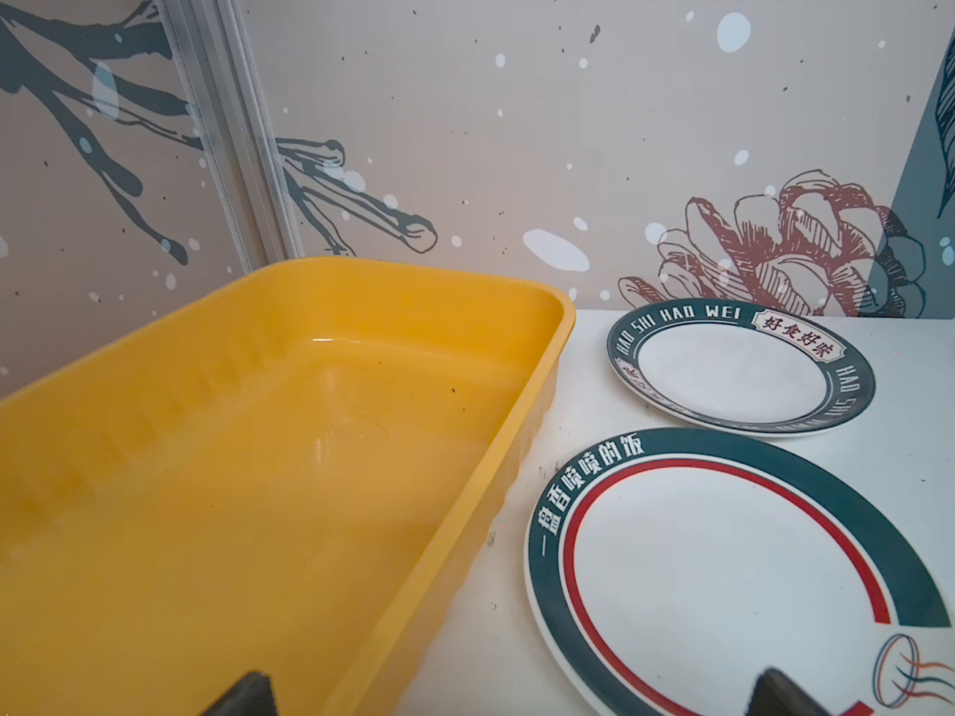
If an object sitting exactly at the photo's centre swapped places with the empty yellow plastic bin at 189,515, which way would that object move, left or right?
left
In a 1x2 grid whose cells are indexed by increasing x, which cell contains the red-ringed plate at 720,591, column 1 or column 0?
column 1
